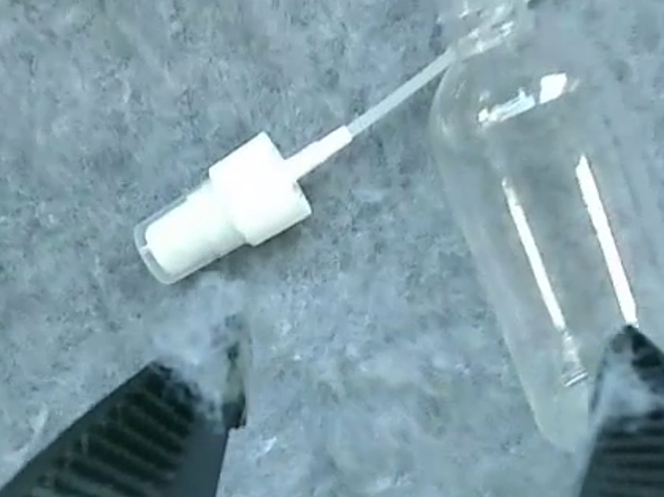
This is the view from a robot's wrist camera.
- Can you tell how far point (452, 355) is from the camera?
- about 20.1 centimetres
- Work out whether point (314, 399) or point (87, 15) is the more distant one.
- point (314, 399)
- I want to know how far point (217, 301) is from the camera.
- about 19.2 centimetres
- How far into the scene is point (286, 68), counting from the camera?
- about 17.9 centimetres
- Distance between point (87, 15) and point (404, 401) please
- about 13.2 centimetres
